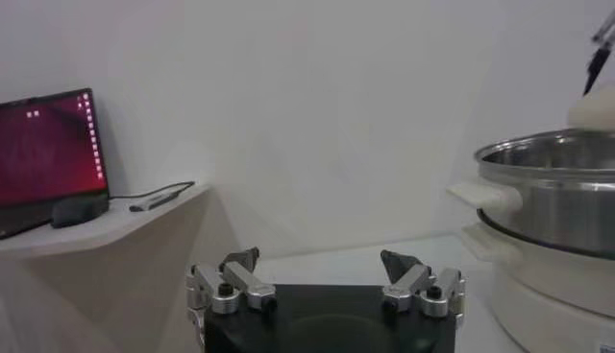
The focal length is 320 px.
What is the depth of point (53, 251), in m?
0.422
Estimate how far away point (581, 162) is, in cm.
42.7
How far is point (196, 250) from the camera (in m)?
0.785
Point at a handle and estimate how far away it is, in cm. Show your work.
Position in the image: (496, 198)
Edges: (448, 188), (522, 202)
Span in the image = sqrt((522 - 448)^2 + (202 - 188)^2) = 75 px
Real span ≈ 7.9 cm
Depth = focal length * real span / span in the image = 320 * 7.9 / 75 = 33.7 cm
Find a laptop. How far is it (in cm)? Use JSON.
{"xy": [52, 161], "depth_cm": 73.9}
